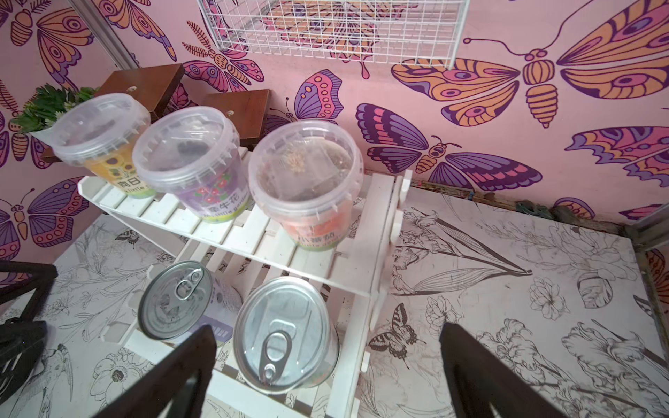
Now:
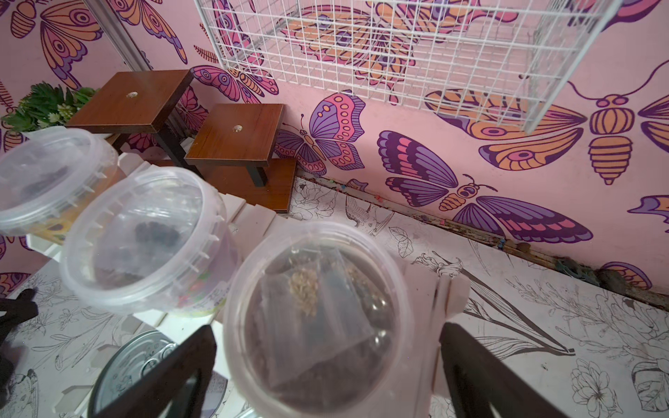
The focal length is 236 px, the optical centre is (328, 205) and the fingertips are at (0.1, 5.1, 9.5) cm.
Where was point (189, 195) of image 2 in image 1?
[212, 123]
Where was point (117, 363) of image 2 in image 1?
[155, 288]
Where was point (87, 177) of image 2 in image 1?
[132, 123]
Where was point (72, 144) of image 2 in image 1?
[114, 105]
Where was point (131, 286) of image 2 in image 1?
[181, 168]
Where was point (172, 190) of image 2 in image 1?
[199, 122]
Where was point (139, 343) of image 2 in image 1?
[170, 272]
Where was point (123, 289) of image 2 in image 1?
[176, 170]
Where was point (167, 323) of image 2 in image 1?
[200, 229]
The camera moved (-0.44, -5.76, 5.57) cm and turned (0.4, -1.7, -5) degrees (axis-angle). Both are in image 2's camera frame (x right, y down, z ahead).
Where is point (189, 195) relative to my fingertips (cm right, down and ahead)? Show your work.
Same point in image 1: (212, 123)
Lens distortion: small, but non-square pixels can throw off triangulation
Estimated depth ≈ 12.0 cm
Right of the camera = (x - centre x) · depth / focal length = (189 - 328) · 12.0 / 236 = -7.1 cm
Down from the camera = (y - centre y) · depth / focal length = (195 - 205) · 12.0 / 236 = -0.5 cm
From the fingertips = (right, down, depth) - fingertips = (-7.1, -0.5, 12.0) - (0.1, 5.1, 9.5) = (-7.2, -5.6, 2.5) cm
Would closing now pinch that exact spot? no
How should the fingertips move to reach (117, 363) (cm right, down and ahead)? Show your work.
Same point in image 1: (155, 288)
Lens distortion: small
Corrected for the turn = (155, 288) rotated by (-0.4, 1.7, 5) degrees = (159, 273)
Parallax in y = 273 - 363 = -90 px
Pixels from centre = 273 - 205 = 68 px
Depth = (focal length · move down - pixels from centre · move ahead) / parallax = (236 · (-5.76) - 68 · 5.57) / (-90) = (-1359.36 - 378.76) / (-90) = -1738.12 / (-90) = 19.3 cm
Right of the camera ≈ -17.3 cm
Down from the camera ≈ 12.1 cm
From the fingertips = (right, down, depth) - fingertips = (-17.3, 12.1, 19.3) - (0.1, 5.1, 9.5) = (-17.4, 7.0, 9.8) cm
Would closing now pinch that exact spot? no
